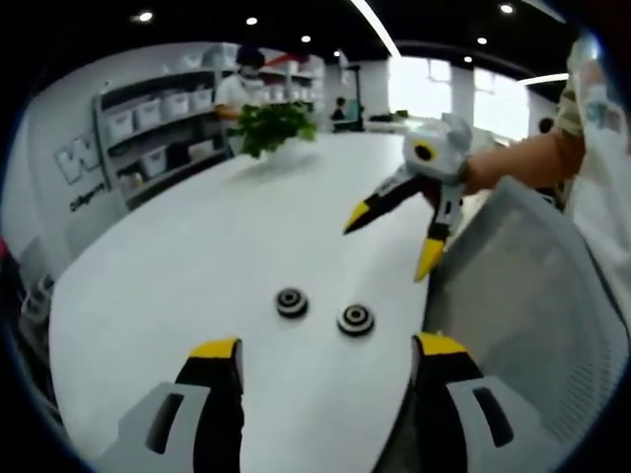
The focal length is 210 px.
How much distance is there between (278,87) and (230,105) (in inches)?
76.24

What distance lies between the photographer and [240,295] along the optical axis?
0.963 ft

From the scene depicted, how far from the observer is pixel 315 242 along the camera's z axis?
0.383m

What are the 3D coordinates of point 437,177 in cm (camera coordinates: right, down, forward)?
(14.0, -7.8, 22.0)

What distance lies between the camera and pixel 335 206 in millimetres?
496

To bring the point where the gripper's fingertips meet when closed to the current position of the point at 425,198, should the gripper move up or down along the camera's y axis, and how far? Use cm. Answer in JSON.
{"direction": "up", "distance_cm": 11.9}

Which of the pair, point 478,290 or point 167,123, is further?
point 167,123

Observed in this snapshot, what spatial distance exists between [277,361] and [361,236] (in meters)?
0.264

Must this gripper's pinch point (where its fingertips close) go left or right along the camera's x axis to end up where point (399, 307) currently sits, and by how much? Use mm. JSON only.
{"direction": "right", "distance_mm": 98}

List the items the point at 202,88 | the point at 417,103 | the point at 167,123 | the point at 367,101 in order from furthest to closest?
the point at 367,101, the point at 417,103, the point at 202,88, the point at 167,123

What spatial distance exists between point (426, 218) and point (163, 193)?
46.35 inches

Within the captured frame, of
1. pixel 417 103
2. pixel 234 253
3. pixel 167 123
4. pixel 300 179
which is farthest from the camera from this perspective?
pixel 417 103

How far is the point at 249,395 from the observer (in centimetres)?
17.1

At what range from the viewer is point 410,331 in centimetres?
22.2

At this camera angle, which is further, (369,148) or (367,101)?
(367,101)

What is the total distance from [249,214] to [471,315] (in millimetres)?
507

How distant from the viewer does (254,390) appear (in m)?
0.177

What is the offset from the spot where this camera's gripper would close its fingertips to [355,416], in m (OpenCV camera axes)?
(0.029, 0.112, 0.035)

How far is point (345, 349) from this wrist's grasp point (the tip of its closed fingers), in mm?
121

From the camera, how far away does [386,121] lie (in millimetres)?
3145

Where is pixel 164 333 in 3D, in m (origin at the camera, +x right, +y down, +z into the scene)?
(-0.242, 0.140, 0.230)

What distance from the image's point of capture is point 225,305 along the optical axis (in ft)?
0.909

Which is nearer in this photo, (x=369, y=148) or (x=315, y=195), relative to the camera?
(x=315, y=195)

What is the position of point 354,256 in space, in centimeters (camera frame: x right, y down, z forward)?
(5.3, 2.4, 34.5)

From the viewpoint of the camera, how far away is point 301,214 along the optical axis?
1.571 feet

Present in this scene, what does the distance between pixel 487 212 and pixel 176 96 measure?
2.407 meters

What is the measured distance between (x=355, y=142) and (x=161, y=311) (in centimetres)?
129.8
